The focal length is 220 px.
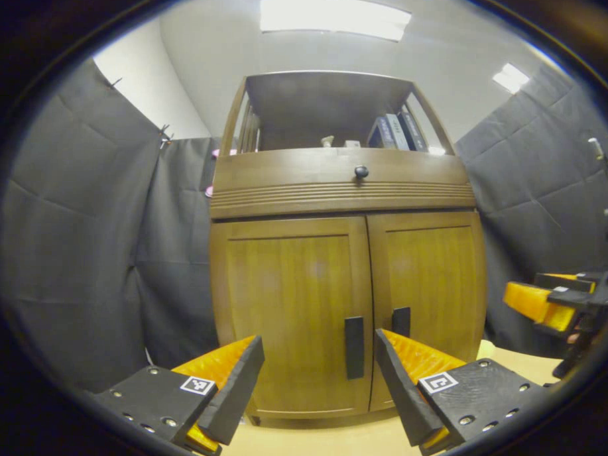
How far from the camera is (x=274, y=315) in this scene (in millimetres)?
348

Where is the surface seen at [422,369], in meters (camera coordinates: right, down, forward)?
(0.061, 0.085, 0.075)

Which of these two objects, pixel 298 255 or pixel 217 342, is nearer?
pixel 298 255

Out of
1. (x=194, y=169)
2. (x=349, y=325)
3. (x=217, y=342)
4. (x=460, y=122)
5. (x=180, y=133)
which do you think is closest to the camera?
(x=349, y=325)

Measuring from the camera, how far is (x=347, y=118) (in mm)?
803

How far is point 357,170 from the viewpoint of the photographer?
1.268 feet

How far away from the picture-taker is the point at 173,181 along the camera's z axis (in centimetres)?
99.7

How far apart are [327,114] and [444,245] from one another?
757 mm

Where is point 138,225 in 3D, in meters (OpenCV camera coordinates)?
(-0.821, -0.018, 0.815)

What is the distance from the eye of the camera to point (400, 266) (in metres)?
0.362

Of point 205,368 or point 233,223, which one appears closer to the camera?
point 205,368

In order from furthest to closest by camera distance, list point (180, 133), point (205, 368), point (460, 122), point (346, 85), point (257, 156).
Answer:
point (180, 133) → point (460, 122) → point (346, 85) → point (257, 156) → point (205, 368)

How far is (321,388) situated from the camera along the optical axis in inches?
12.48

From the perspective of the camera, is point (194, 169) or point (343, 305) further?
point (194, 169)

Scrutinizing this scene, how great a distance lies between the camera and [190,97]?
6.244ft

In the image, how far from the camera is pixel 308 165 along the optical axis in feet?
1.354

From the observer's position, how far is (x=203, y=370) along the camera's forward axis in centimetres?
8.4

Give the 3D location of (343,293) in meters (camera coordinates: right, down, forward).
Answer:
(0.068, 0.132, 0.355)

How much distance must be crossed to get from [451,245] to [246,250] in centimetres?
41.1

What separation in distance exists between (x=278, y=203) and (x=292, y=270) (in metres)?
0.142

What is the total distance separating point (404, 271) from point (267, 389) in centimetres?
39.7

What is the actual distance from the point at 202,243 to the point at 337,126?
0.883m

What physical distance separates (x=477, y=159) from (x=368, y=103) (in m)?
0.821
